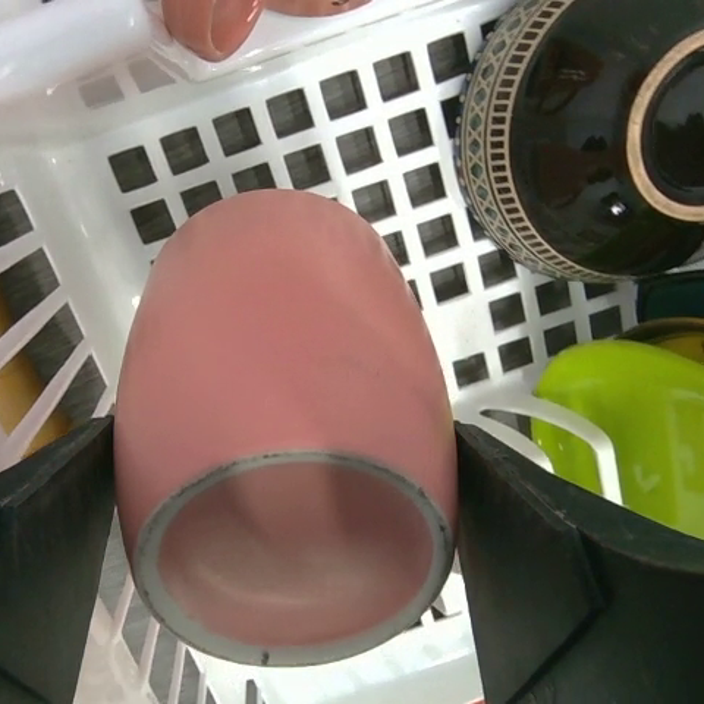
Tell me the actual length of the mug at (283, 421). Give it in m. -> 0.110m
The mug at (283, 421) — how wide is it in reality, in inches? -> 2.6in
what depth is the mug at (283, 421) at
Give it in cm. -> 10.5cm
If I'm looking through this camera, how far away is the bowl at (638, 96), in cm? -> 17.4cm
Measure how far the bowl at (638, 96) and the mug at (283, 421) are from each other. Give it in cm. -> 14.5cm
